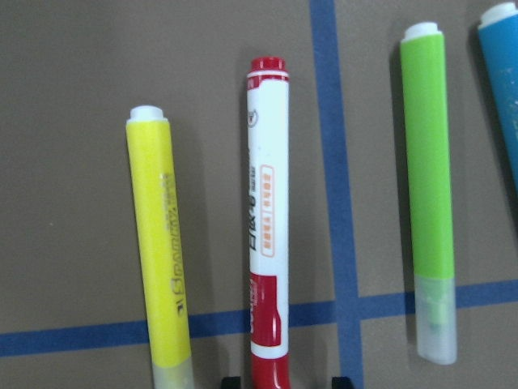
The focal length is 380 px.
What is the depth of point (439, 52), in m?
0.138
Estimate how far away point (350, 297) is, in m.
0.159
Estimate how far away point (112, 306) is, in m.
0.153
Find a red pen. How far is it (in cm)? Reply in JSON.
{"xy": [269, 85], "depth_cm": 13.4}
